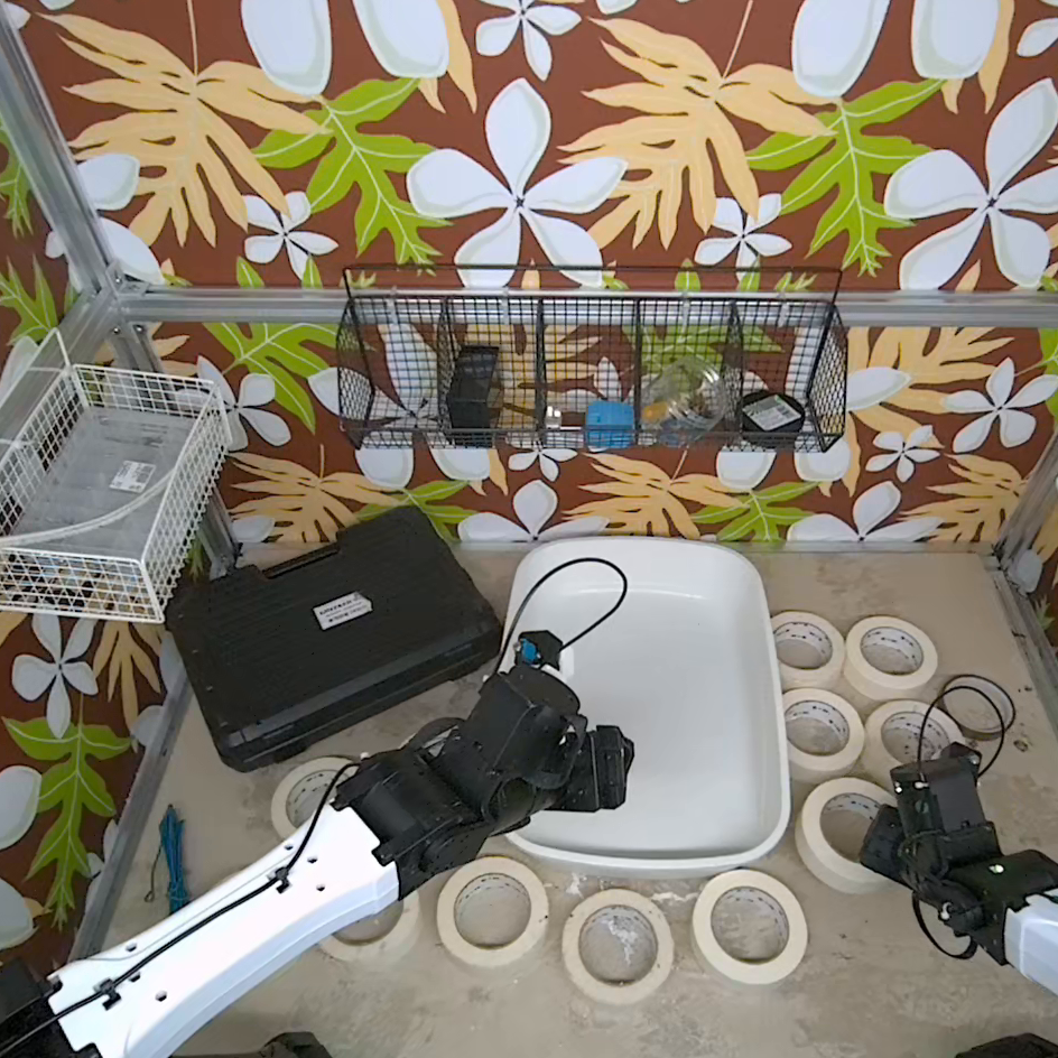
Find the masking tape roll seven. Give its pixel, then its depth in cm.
(520, 947), 83.3 cm
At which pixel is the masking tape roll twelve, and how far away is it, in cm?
(750, 927), 88.0 cm
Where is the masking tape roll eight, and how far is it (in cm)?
(810, 651), 111.5 cm
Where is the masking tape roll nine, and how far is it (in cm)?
(620, 994), 79.9 cm
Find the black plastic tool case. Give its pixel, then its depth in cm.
(316, 643), 103.9 cm
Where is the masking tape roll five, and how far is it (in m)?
(888, 657), 1.110 m
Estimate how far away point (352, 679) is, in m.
0.997
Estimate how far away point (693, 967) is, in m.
0.849
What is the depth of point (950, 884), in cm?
64.6
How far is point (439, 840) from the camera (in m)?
0.511
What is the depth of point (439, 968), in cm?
84.3
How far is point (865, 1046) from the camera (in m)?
0.807
